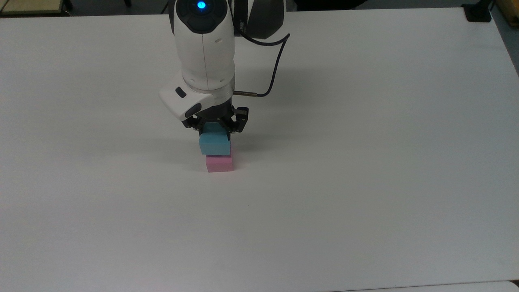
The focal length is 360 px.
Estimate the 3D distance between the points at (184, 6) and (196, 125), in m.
0.291
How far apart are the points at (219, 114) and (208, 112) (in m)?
0.023
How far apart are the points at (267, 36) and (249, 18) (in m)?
0.051
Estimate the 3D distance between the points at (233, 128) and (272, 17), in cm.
26.3
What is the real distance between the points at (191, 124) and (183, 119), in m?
0.156
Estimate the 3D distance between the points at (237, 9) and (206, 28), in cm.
9.8
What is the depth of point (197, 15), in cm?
47.0
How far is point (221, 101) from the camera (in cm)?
61.1
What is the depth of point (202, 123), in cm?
71.9
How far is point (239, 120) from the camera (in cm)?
71.3
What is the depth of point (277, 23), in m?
0.574
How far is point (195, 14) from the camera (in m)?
0.471
